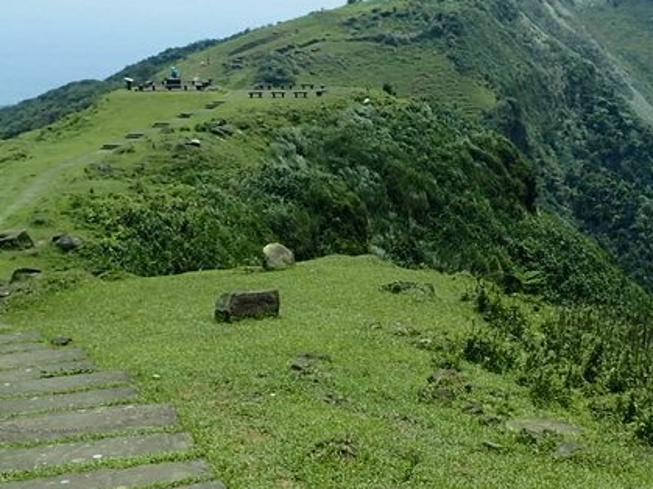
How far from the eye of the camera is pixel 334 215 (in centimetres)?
3741

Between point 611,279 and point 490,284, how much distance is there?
17634 mm

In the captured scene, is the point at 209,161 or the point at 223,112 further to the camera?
the point at 223,112

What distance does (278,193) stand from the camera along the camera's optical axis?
3694 centimetres

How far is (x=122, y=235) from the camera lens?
2941cm

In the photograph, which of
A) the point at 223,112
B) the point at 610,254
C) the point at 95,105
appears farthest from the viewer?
the point at 610,254

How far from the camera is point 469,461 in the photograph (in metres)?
11.7

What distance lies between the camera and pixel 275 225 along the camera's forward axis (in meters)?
34.6

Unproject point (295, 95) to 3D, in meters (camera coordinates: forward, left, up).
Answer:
(54.31, 1.50, 8.67)

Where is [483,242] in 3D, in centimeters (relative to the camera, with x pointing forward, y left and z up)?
(4416, -811, 15)

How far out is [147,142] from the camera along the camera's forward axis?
4020 centimetres

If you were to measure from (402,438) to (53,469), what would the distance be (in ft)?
14.7

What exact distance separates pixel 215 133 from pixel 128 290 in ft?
61.5

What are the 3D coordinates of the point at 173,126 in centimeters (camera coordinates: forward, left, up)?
(4340, 673, 527)

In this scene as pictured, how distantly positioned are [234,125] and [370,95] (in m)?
15.2

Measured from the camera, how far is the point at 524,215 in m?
50.9

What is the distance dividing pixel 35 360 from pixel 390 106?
4024 centimetres

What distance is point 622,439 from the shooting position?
544 inches

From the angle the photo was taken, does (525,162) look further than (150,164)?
Yes

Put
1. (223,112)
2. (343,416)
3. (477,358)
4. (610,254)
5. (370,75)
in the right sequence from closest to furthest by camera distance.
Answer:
1. (343,416)
2. (477,358)
3. (223,112)
4. (610,254)
5. (370,75)

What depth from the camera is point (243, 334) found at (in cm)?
1857

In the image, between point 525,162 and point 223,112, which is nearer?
point 223,112

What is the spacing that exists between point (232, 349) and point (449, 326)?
6368mm
